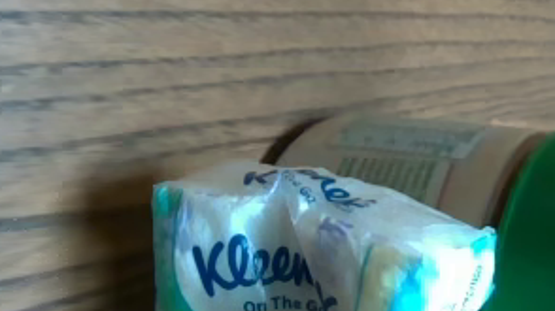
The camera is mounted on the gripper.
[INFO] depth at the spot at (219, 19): 13.7 centimetres.
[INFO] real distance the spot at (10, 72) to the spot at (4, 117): 0.7 centimetres.
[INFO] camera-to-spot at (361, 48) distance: 17.5 centimetres.
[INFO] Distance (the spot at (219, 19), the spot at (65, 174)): 4.7 centimetres.
